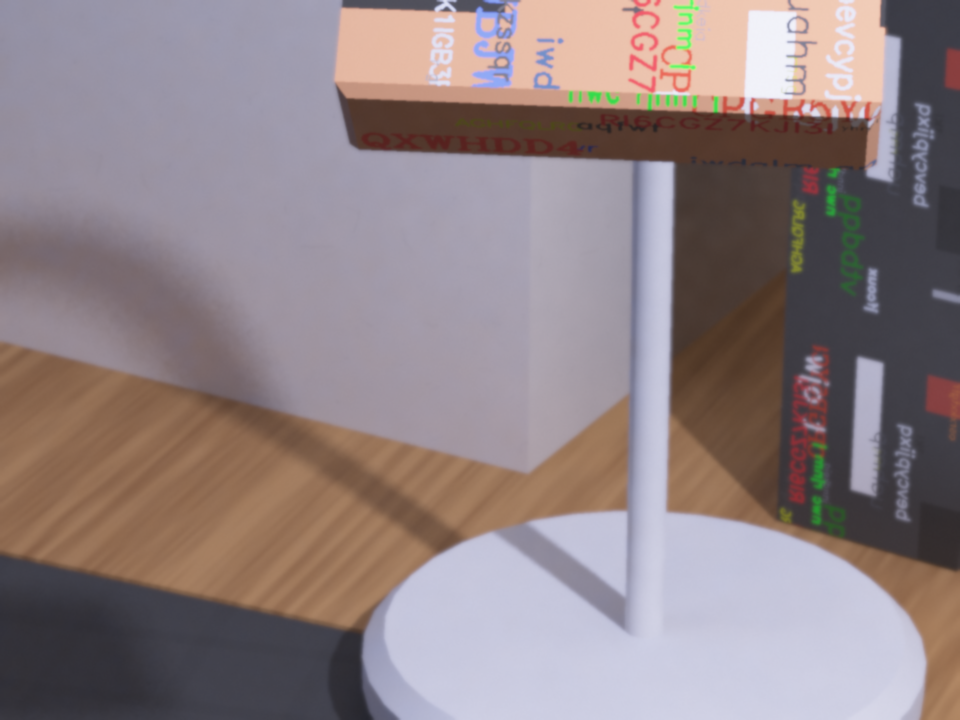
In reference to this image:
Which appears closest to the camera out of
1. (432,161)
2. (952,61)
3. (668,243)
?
(668,243)

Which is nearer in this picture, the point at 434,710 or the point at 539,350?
the point at 434,710

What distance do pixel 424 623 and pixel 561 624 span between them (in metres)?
0.03

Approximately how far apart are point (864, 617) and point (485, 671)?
9.2 cm

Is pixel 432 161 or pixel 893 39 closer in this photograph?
pixel 893 39

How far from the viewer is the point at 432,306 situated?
970mm

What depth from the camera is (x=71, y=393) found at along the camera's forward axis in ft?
3.34

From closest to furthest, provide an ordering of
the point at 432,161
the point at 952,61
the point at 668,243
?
the point at 668,243, the point at 952,61, the point at 432,161

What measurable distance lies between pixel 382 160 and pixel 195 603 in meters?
0.13

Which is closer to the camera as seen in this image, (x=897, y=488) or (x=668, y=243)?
(x=668, y=243)

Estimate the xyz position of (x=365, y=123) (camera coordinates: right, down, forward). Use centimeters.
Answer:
(-1.9, -4.0, 62.7)

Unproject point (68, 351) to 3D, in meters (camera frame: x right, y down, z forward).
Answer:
(-0.114, -0.002, 1.038)

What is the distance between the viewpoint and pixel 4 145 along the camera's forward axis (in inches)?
40.25

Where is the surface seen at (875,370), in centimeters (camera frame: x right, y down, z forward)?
(9.7, 0.3, 91.6)

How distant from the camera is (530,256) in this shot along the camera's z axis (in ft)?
3.11

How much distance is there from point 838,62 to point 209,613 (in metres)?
0.34

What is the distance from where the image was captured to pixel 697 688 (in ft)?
2.74

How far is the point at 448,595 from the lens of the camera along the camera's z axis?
2.870 feet

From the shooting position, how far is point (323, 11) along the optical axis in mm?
953

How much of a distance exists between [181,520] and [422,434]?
0.245ft

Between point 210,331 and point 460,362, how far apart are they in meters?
0.08

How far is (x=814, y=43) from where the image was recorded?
24.16 inches

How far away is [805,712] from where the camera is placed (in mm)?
826
